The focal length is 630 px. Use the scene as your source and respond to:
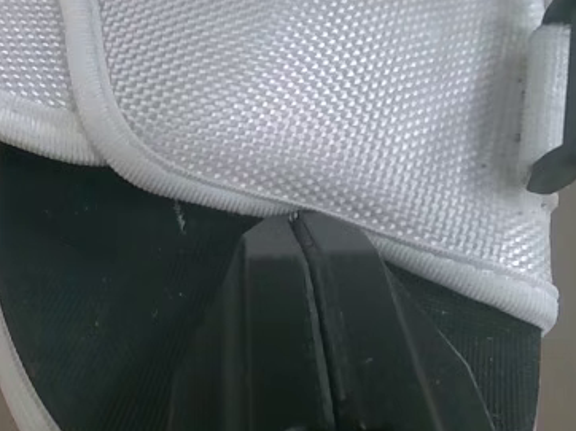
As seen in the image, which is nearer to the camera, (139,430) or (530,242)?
(139,430)

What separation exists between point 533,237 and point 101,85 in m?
0.076

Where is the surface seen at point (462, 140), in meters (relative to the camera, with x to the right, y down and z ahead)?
(0.030, -0.013, 0.112)

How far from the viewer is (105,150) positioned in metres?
0.093

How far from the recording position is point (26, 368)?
0.291 ft

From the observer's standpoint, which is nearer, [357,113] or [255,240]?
[255,240]

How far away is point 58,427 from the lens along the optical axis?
8.6cm

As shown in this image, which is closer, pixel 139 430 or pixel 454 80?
pixel 139 430

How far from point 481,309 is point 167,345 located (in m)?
0.051

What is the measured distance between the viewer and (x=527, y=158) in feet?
0.320

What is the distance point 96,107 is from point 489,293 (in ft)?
0.225

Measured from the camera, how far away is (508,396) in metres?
0.101

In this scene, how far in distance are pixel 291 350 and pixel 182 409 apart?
0.012 m

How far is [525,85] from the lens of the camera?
106 mm

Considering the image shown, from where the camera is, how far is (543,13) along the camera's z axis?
0.120 metres

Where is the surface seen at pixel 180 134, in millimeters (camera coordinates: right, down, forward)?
(-16, -12, 93)

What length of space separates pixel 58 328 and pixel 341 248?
0.148 ft

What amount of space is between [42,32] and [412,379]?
78 millimetres

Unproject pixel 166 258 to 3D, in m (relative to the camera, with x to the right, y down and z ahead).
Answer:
(-0.020, 0.007, 0.099)

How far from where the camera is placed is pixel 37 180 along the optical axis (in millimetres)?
102

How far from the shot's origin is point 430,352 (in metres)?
0.064
